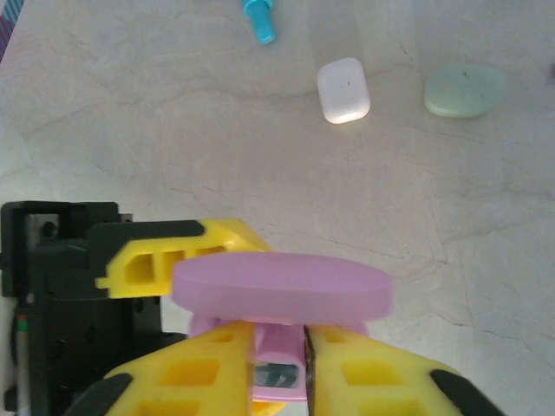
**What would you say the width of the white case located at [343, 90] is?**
43 mm or so.

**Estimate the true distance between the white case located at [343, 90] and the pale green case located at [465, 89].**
It's about 100 mm.

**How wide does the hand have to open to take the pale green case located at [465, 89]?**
44 mm, roughly.

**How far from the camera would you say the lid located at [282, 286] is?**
The camera is 76 mm from the lid located at [282, 286].

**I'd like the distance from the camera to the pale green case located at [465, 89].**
279 mm, roughly.

